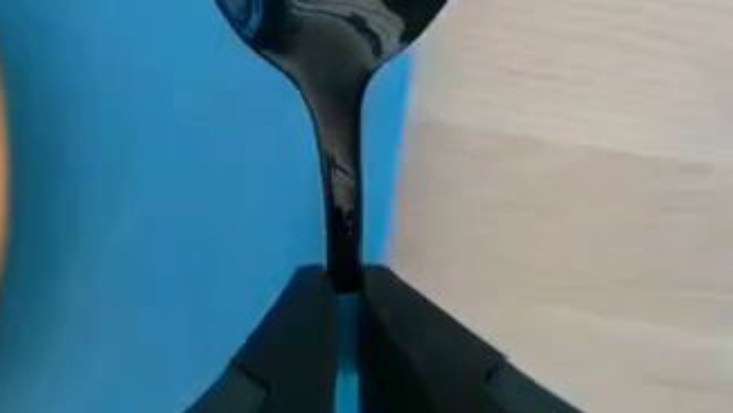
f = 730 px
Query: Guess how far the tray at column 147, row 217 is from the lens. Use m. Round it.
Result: Its depth is about 0.21 m.
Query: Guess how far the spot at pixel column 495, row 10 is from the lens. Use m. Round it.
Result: Its depth is about 0.22 m.
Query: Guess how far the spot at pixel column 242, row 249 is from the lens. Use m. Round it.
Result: Its depth is about 0.22 m.
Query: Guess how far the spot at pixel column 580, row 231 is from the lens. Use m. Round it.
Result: Its depth is about 0.23 m.
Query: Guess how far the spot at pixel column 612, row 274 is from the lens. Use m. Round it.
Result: Its depth is about 0.23 m.
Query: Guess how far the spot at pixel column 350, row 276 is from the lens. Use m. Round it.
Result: Its depth is about 0.10 m.
